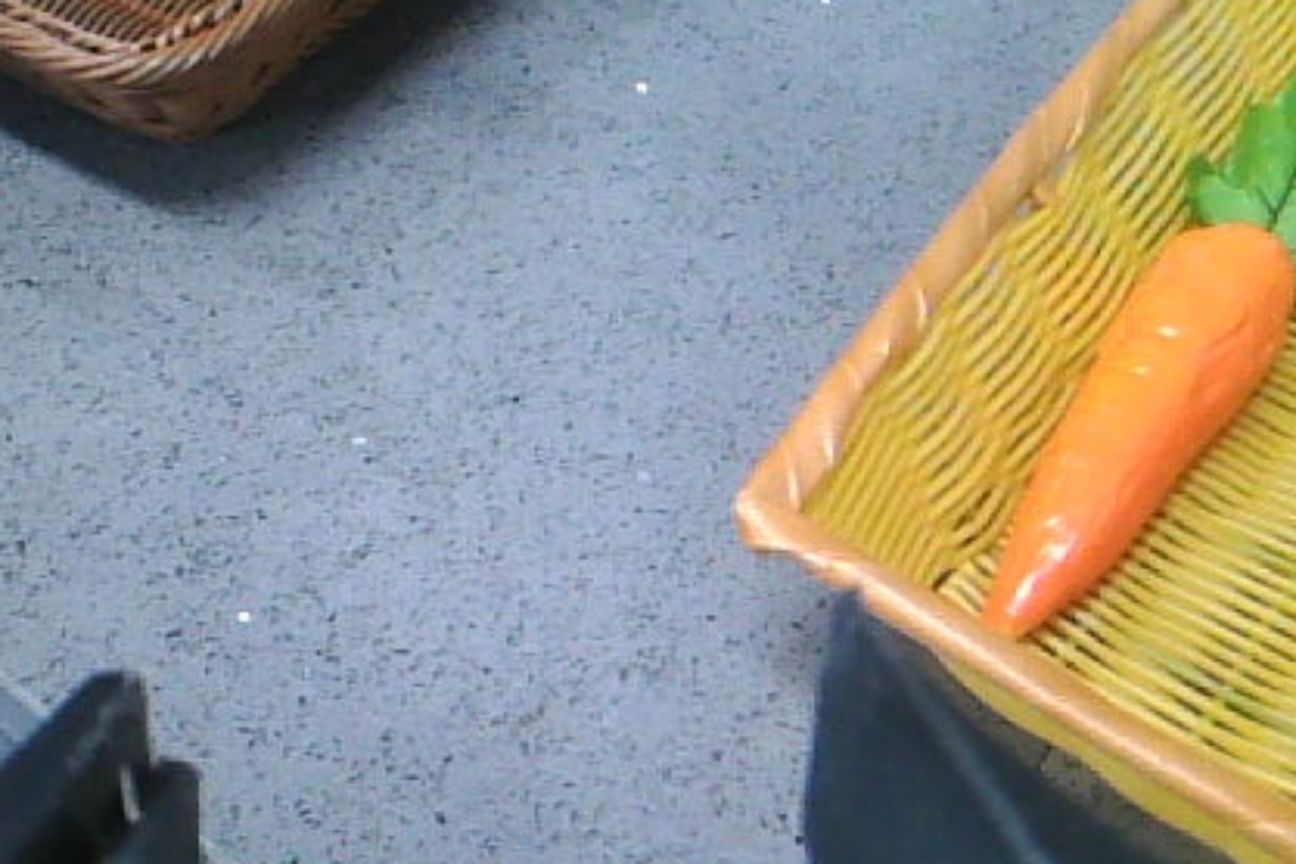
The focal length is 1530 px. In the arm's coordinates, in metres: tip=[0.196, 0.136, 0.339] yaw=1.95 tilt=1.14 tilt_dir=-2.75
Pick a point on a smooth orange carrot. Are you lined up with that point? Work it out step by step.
Smooth orange carrot: at (1154, 402)
Going straight down, the gripper lands: below the image
Error right in the image ≈ 0.158 m
Error up in the image ≈ 0.197 m
Image right, in the arm's axes = (cos(yaw), sin(yaw)) = (cos(1.95), sin(1.95)) = (-0.370, 0.929)
Image up, in the arm's axes = (-sin(yaw), cos(yaw)) = (-0.929, -0.370)
Move = error right × image right + error up × image up = 0.158 × (-0.370, 0.929) + 0.197 × (-0.929, -0.370) = (-0.241, 0.074) m
Target = tip + move = (0.196, 0.136) + (-0.241, 0.074) = (-0.045, 0.210) m
Distance to move = √((-0.241)² + 0.074²) = 0.252 m
Lined up (within 0.02 m)? 0.252 ≥ 0.02, so no
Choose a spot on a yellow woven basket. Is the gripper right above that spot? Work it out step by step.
Yellow woven basket: at (940, 421)
Going straight down, the gripper lands: below the image
Error right in the image ≈ 0.104 m
Error up in the image ≈ 0.188 m
Image right, in the arm's axes = (cos(yaw), sin(yaw)) = (cos(1.95), sin(1.95)) = (-0.370, 0.929)
Image up, in the arm's axes = (-sin(yaw), cos(yaw)) = (-0.929, -0.370)
Move = error right × image right + error up × image up = 0.104 × (-0.370, 0.929) + 0.188 × (-0.929, -0.370) = (-0.213, 0.027) m
Target = tip + move = (0.196, 0.136) + (-0.213, 0.027) = (-0.017, 0.163) m
Distance to move = √((-0.213)² + 0.027²) = 0.215 m
Lined up (within 0.02 m)? 0.215 ≥ 0.02, so no
